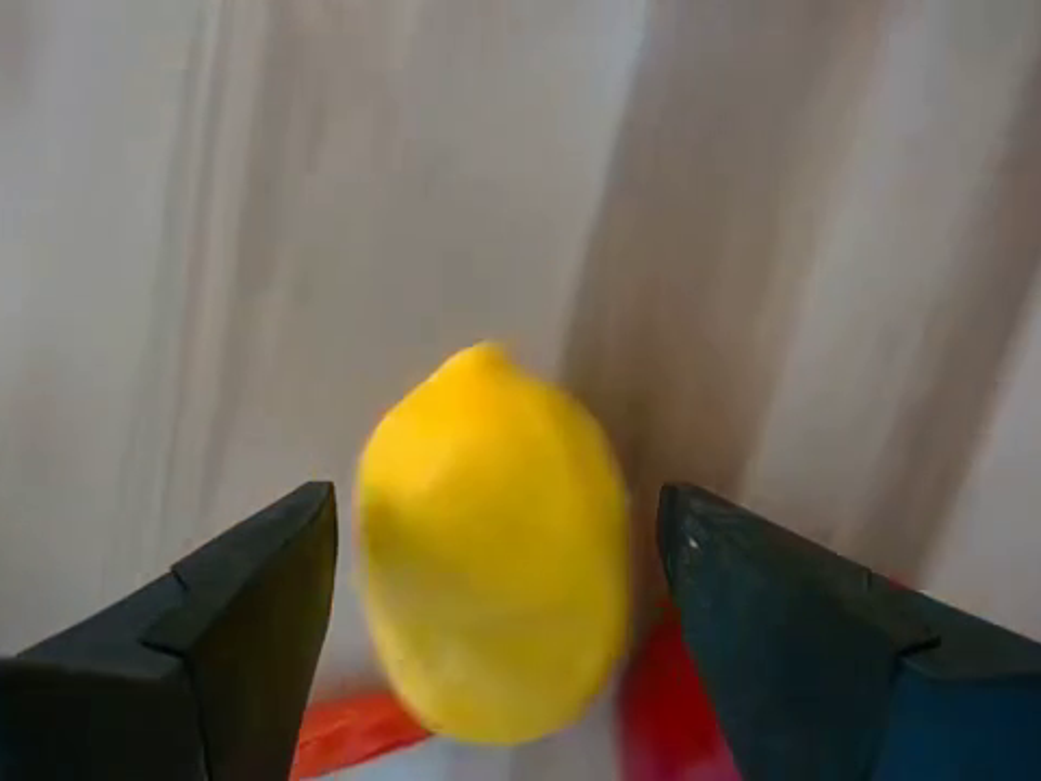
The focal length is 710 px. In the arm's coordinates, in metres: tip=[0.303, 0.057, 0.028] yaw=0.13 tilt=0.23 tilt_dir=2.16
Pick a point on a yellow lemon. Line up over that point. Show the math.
Yellow lemon: at (489, 478)
Going straight down, the gripper lands at: (507, 518)
Gap right in the image ≈ -0.003 m
Gap up in the image ≈ 0.006 m
Image right, in the arm's axes = (cos(yaw), sin(yaw)) = (cos(0.13), sin(0.13)) = (0.992, 0.130)
Image up, in the arm's axes = (-sin(yaw), cos(yaw)) = (-0.130, 0.992)
Move = gap right × image right + gap up × image up = -0.003 × (0.992, 0.130) + 0.006 × (-0.130, 0.992) = (-0.004, 0.006) m
New position = tip + move = (0.303, 0.057) + (-0.004, 0.006) = (0.299, 0.063) m
Distance to move = √((-0.004)² + 0.006²) = 0.007 m
Lined up already (within 0.02 m)? 0.007 < 0.02, so yes
